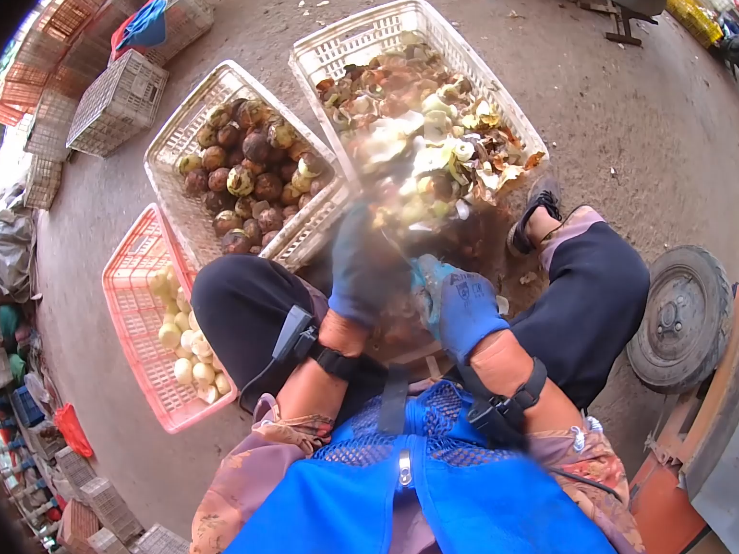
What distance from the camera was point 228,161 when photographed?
0.676 metres

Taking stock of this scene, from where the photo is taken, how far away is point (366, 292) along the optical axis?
345mm

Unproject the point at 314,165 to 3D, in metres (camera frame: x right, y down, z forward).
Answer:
(-0.125, -0.249, 0.619)

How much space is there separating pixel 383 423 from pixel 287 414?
0.381ft

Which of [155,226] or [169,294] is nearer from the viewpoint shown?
[155,226]

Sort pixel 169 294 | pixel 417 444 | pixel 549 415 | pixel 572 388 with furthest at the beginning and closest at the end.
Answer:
pixel 169 294 > pixel 572 388 > pixel 549 415 > pixel 417 444

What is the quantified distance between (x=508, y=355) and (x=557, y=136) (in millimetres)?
710

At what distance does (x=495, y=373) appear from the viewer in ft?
0.917

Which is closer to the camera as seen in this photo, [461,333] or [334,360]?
[461,333]

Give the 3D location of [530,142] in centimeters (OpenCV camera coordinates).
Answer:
(28.3, -24.4, 43.2)

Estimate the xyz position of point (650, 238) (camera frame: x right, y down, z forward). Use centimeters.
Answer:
(84.2, -12.2, 58.0)

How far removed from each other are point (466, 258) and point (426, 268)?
0.419 m

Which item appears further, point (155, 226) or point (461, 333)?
point (155, 226)

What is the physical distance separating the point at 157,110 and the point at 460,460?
57.76 inches

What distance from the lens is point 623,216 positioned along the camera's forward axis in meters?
0.602

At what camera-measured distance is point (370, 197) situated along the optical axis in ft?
1.586

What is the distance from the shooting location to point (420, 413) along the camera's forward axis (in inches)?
12.54

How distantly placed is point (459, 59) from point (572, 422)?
2.211ft

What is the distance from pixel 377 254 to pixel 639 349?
75.3cm

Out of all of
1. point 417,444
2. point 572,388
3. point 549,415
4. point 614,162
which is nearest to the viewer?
point 417,444

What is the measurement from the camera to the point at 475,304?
30.0 centimetres

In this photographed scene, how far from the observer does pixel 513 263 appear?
0.681 meters

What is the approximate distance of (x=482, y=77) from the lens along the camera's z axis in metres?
0.443
